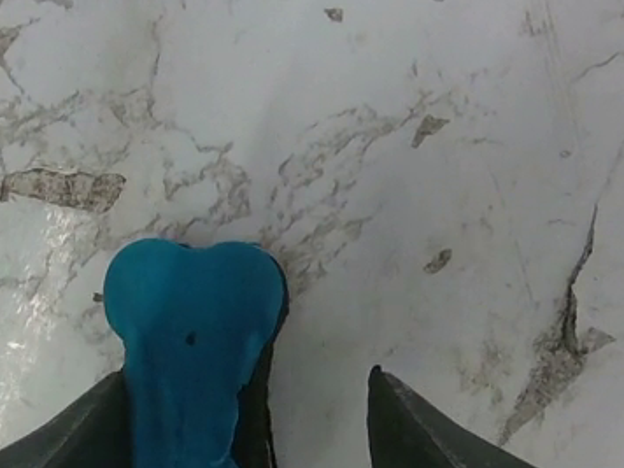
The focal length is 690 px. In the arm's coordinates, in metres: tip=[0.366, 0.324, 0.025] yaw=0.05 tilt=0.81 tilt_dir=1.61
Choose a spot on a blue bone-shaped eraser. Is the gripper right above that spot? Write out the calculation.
Blue bone-shaped eraser: at (195, 416)
Spot straight below the gripper: (251, 388)
Error right in the image: about -0.012 m
Error up in the image: about -0.003 m
Image right, in the arm's axes = (cos(yaw), sin(yaw)) = (cos(0.05), sin(0.05)) = (0.999, 0.050)
Image up, in the arm's axes = (-sin(yaw), cos(yaw)) = (-0.050, 0.999)
Move = error right * image right + error up * image up = -0.012 * (0.999, 0.050) + (-0.003) * (-0.050, 0.999) = (-0.012, -0.004) m
Target = tip + move = (0.366, 0.324) + (-0.012, -0.004) = (0.354, 0.320) m
Length of the move = sqrt((-0.012)^2 + (-0.004)^2) = 0.013 m
Lined up (within 0.02 m)? 0.013 < 0.02, so yes
